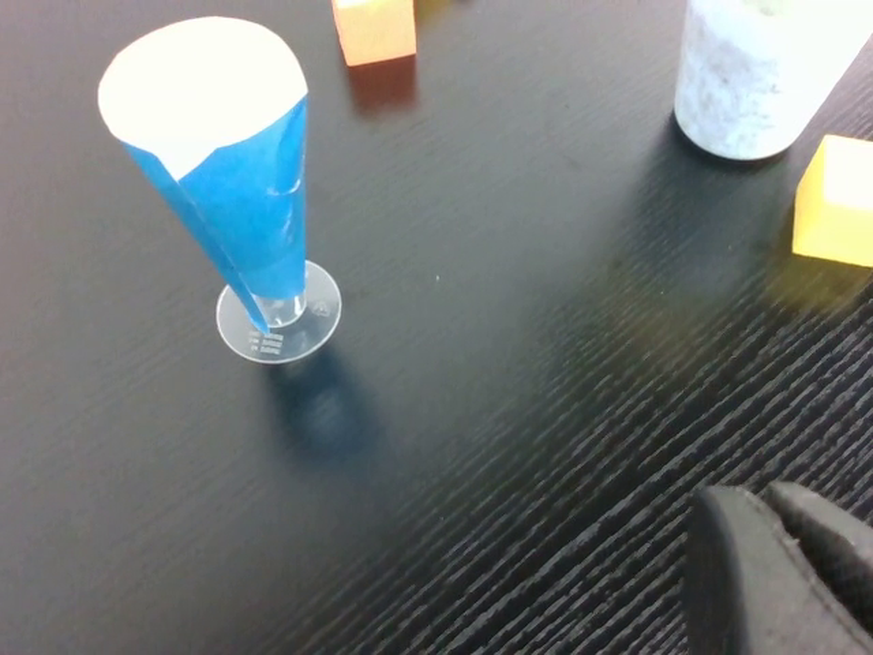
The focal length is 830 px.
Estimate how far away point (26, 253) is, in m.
0.38
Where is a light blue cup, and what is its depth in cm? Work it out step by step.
Pixel: (752, 83)
Opposite edges: (677, 80), (839, 80)
Size in the image = 839 - 677 = 162 px
Physical size ≈ 6.7 cm
Depth = focal length · physical size / size in the image = 830 · 6.7 / 162 = 34.3 cm
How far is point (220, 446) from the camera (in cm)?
32.2
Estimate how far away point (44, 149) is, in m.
0.41
